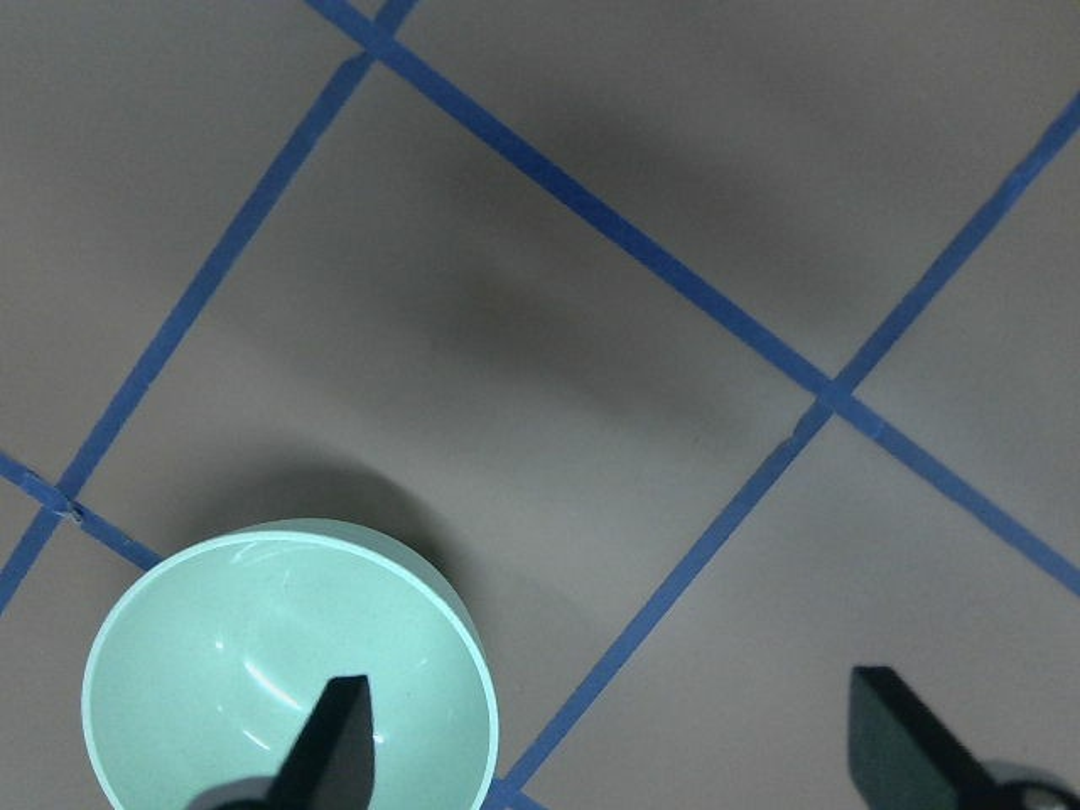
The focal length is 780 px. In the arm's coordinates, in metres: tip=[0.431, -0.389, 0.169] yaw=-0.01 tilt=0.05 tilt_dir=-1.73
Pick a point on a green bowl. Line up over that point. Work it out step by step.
Green bowl: at (215, 657)
Where the gripper would land: (579, 479)
Offset right in the image ≈ -0.153 m
Offset up in the image ≈ -0.069 m
Image right, in the arm's axes = (cos(yaw), sin(yaw)) = (cos(-0.01), sin(-0.01)) = (1.000, -0.010)
Image up, in the arm's axes = (-sin(yaw), cos(yaw)) = (0.010, 1.000)
Move = offset right * image right + offset up * image up = -0.153 * (1.000, -0.010) + (-0.069) * (0.010, 1.000) = (-0.154, -0.067) m
Goal = tip + move = (0.431, -0.389) + (-0.154, -0.067) = (0.277, -0.456) m
Length of the move = sqrt((-0.154)^2 + (-0.067)^2) = 0.168 m
Lined up before the move (within 0.02 m)? 0.168 >= 0.02, so no
